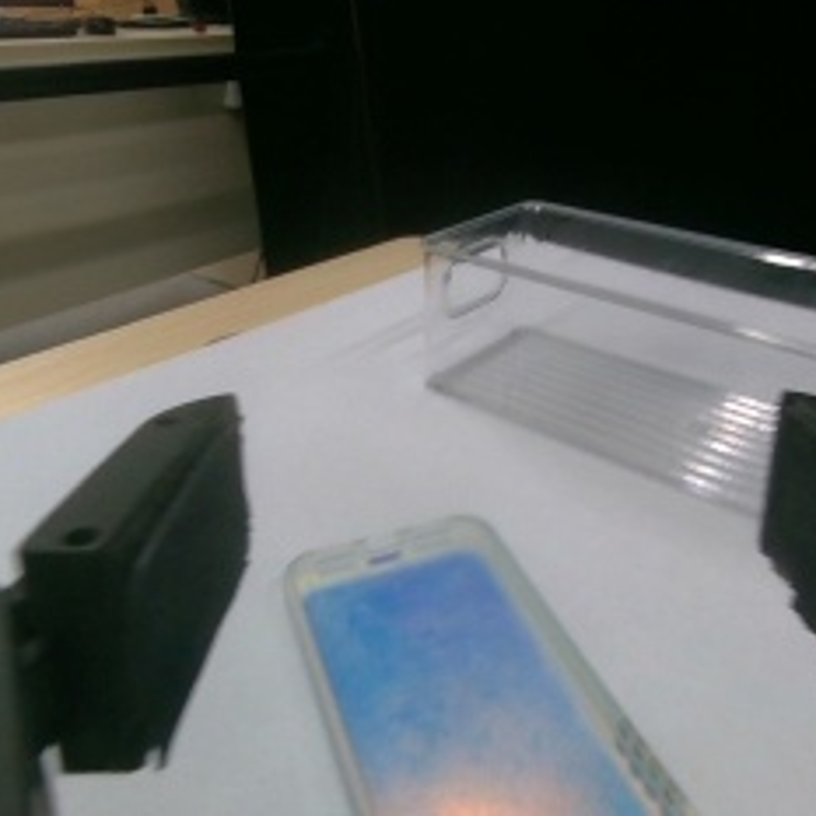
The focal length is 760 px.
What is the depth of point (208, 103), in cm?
161.2
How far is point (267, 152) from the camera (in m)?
1.31
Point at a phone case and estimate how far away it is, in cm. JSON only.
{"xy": [376, 558], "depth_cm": 26.2}
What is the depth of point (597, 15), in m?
0.97
